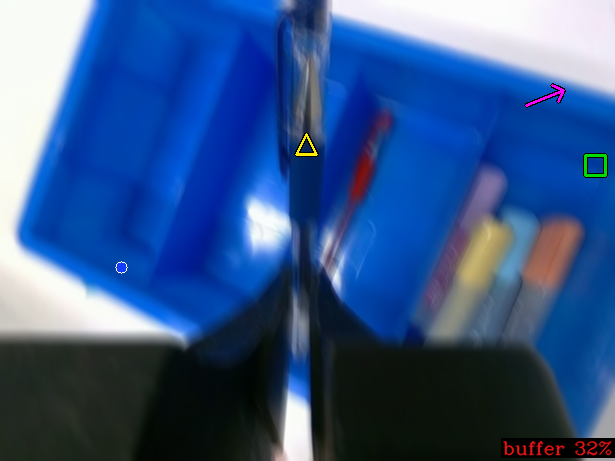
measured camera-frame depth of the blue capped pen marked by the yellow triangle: 11 centimeters
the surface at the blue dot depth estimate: 26 centimeters
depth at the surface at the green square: 23 centimeters
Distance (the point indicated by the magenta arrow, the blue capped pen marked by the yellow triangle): 15 centimeters
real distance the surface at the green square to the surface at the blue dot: 31 centimeters
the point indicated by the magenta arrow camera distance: 18 centimeters
